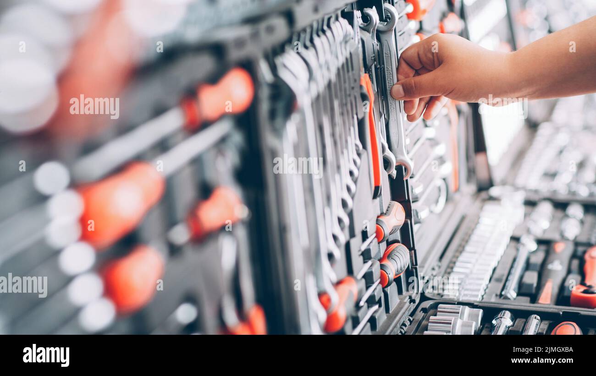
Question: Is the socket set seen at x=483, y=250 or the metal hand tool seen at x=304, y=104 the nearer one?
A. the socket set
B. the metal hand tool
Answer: B. the metal hand tool

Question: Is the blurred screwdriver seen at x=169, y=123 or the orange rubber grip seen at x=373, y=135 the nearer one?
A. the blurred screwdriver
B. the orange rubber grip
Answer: A. the blurred screwdriver

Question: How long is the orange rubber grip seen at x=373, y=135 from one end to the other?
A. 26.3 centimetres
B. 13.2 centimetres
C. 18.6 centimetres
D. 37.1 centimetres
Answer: B. 13.2 centimetres

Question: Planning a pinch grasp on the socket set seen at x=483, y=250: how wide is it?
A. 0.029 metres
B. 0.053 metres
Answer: B. 0.053 metres

